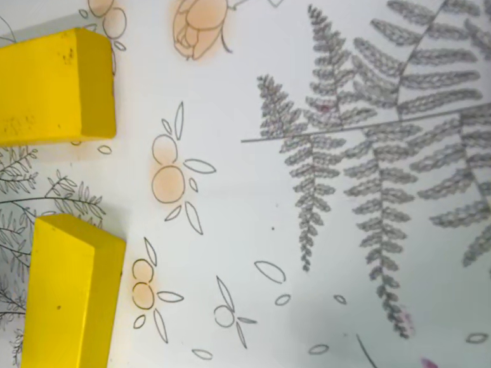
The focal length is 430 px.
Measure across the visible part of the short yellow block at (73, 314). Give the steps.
Actual size ≈ 3.2 cm
Opposite edges: (26, 309), (113, 320)
Apparent size = √((113 - 26)² + (320 - 309)²) = 88 px
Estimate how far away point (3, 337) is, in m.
0.189
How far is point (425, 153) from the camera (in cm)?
9.7
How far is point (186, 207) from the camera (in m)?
0.132
